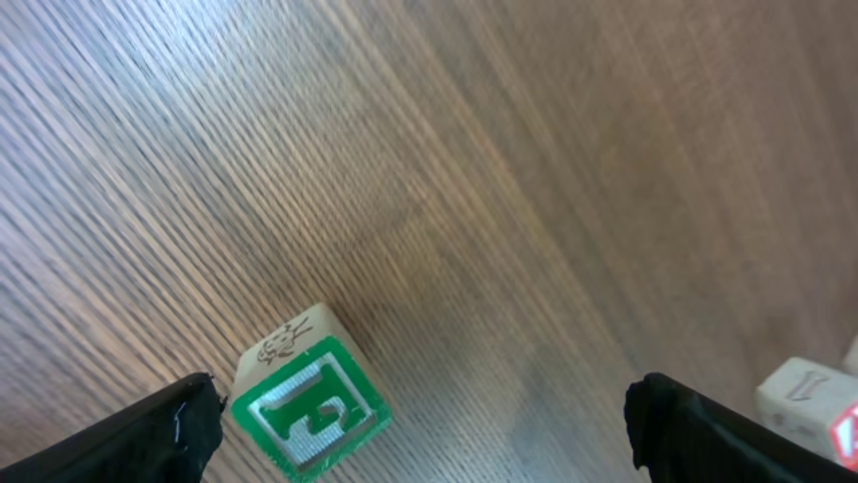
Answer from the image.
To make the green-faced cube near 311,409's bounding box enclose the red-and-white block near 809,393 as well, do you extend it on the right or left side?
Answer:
Right.
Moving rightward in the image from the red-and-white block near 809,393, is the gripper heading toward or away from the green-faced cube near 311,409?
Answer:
Away from.
